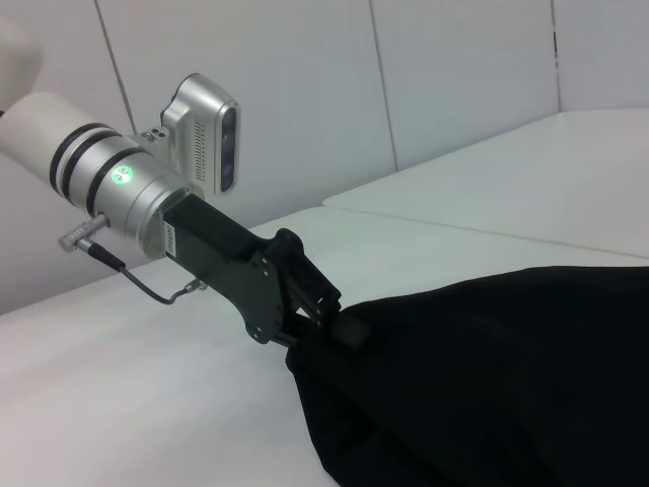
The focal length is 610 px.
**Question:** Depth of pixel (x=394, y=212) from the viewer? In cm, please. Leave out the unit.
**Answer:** 78.5

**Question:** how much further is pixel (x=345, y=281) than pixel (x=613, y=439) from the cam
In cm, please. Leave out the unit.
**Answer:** 28.7

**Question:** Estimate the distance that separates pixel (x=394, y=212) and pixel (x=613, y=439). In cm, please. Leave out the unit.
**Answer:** 50.7

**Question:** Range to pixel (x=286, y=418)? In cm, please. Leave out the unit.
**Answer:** 38.0

